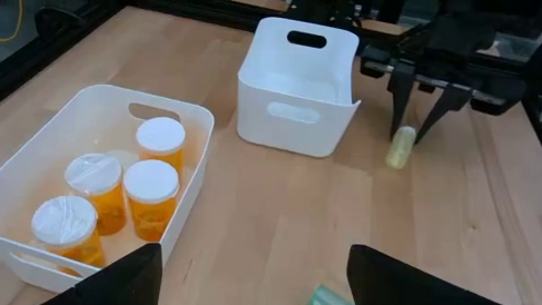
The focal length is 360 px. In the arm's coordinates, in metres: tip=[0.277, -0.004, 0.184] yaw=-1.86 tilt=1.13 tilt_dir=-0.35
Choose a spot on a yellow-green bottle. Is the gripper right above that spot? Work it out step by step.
Yellow-green bottle: pixel (404, 137)
Spot straight below the gripper: below the picture
Error right in the picture ≈ 0.240 m
Error up in the picture ≈ 0.311 m
Picture right, in the arm's axes = (cos(yaw), sin(yaw)) = (cos(-1.86), sin(-1.86)) = (-0.285, -0.958)
Picture up, in the arm's axes = (-sin(yaw), cos(yaw)) = (0.958, -0.285)
Move = error right × picture right + error up × picture up = 0.240 × (-0.285, -0.958) + 0.311 × (0.958, -0.285) = (0.230, -0.319) m
Goal = tip + move = (0.277, -0.004) + (0.230, -0.319) = (0.507, -0.323) m
Distance to move = √(0.230² + (-0.319)²) = 0.393 m
Lined up (within 0.02 m)? 0.393 ≥ 0.02, so no
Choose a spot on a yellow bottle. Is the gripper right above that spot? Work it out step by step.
Yellow bottle: pixel (63, 224)
Spot straight below the gripper: below the picture
Error right in the picture ≈ -0.112 m
Error up in the picture ≈ 0.112 m
Picture right, in the arm's axes = (cos(yaw), sin(yaw)) = (cos(-1.86), sin(-1.86)) = (-0.285, -0.958)
Picture up, in the arm's axes = (-sin(yaw), cos(yaw)) = (0.958, -0.285)
Move = error right × picture right + error up × picture up = -0.112 × (-0.285, -0.958) + 0.112 × (0.958, -0.285) = (0.139, 0.075) m
Goal = tip + move = (0.277, -0.004) + (0.139, 0.075) = (0.416, 0.071) m
Distance to move = √(0.139² + 0.075²) = 0.158 m
Lined up (within 0.02 m)? 0.158 ≥ 0.02, so no
